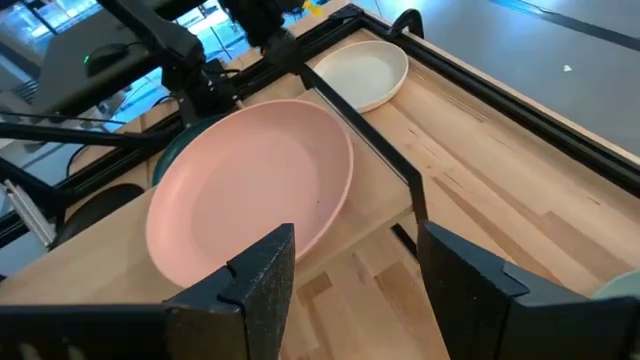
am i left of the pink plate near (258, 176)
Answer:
No.
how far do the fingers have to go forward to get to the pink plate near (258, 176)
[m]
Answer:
0.203
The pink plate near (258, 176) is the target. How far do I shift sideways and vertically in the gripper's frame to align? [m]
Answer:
0.078 to the left and 0.053 down
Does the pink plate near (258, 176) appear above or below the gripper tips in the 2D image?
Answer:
Above.
